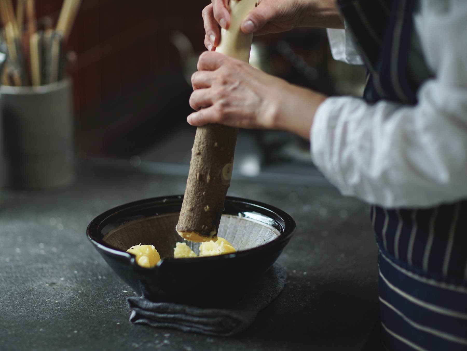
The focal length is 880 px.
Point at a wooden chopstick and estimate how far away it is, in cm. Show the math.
Pixel: (36, 58)
Endpoints: (35, 32), (36, 86)
Apparent span = √((36 - 35)² + (86 - 32)²) = 54 px
Actual span ≈ 9.0 cm
Depth = focal length · actual span / apparent span = 880 · 9.0 / 54 = 146.7 cm
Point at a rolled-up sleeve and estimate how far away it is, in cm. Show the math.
Pixel: (343, 46)
Endpoints: (330, 29), (356, 64)
Apparent span = √((356 - 330)² + (64 - 29)²) = 44 px
Actual span ≈ 6.0 cm
Depth = focal length · actual span / apparent span = 880 · 6.0 / 44 = 120.0 cm
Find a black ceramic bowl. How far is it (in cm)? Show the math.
Pixel: (191, 273)
Endpoints: (95, 246), (281, 249)
Apparent span = √((281 - 95)² + (249 - 246)²) = 186 px
Actual span ≈ 21.9 cm
Depth = focal length · actual span / apparent span = 880 · 21.9 / 186 = 103.6 cm
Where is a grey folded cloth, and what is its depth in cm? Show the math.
Pixel: (210, 315)
Endpoints: (132, 322), (282, 288)
Apparent span = √((282 - 132)² + (322 - 288)²) = 154 px
Actual span ≈ 17.9 cm
Depth = focal length · actual span / apparent span = 880 · 17.9 / 154 = 102.3 cm
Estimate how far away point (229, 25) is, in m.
1.052
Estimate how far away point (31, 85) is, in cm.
149.9
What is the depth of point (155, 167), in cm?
165.8
